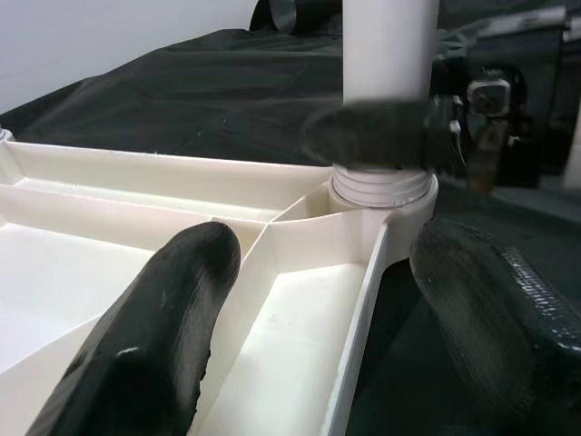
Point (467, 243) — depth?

77mm

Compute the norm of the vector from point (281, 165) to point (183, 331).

161mm

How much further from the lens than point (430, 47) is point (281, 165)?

70mm

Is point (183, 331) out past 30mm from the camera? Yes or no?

Yes

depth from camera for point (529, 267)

69mm

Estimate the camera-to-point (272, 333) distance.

175mm

